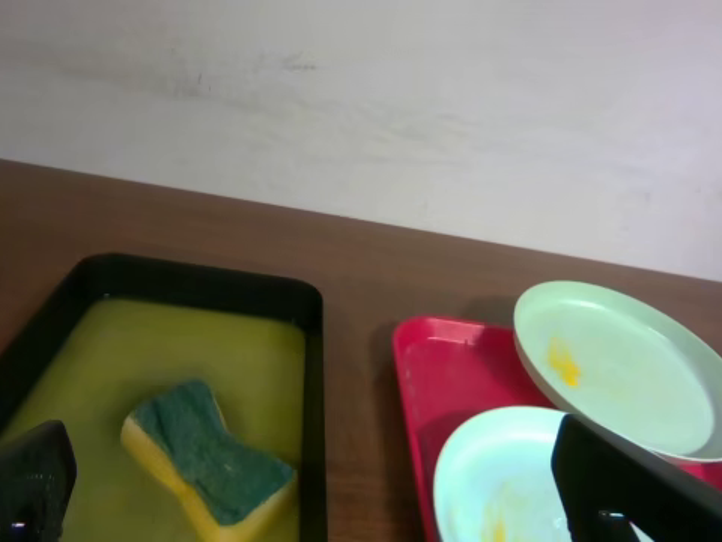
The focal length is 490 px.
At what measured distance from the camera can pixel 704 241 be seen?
68.2cm

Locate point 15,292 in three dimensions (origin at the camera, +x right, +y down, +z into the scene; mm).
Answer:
(-274, 17, 363)

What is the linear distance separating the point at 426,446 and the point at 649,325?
28.4 centimetres

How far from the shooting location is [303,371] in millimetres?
357

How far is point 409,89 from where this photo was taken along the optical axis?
56.4 cm

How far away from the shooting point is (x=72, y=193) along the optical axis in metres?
0.53

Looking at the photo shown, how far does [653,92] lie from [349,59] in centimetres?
34.7

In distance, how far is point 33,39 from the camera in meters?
0.51

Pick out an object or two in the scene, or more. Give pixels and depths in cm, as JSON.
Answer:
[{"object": "black tray", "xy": [196, 279], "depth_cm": 38.1}]

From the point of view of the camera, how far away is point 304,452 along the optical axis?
0.960ft

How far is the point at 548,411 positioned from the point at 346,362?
0.485ft

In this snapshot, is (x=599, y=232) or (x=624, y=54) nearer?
(x=624, y=54)

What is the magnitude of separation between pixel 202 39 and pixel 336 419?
43.5 cm

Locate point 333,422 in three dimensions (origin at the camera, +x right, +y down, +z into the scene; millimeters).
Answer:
(-19, 101, 325)

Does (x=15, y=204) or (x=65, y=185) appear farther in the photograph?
(x=65, y=185)

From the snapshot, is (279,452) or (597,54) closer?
(279,452)

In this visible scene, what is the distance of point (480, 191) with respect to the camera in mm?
630

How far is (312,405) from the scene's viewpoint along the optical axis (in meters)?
0.32
